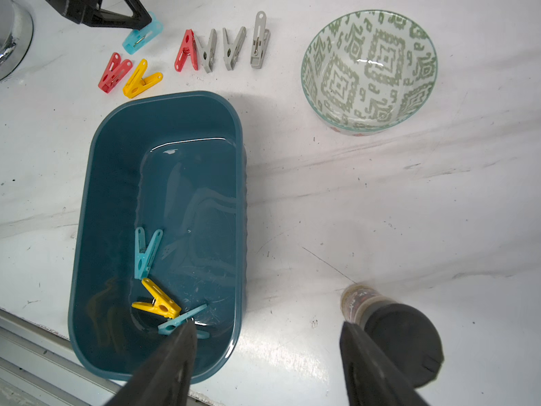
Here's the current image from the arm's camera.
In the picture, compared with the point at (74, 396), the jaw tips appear higher.
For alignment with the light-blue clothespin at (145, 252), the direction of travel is left.
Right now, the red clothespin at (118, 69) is 0.397 m from the gripper tips.
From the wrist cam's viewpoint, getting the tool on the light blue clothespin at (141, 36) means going up.
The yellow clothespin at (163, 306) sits 0.206 m from the gripper's fingertips.
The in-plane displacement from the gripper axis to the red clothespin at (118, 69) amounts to 0.221 m to the left and 0.104 m up.
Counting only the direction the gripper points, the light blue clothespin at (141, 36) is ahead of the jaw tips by 0.322 m.
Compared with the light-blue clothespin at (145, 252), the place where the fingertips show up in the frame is lower.
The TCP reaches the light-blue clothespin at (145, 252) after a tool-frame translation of 0.145 m to the left, 0.078 m down and 0.152 m forward.
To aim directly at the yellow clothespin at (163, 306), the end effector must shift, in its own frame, down.
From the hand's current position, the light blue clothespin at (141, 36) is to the left.
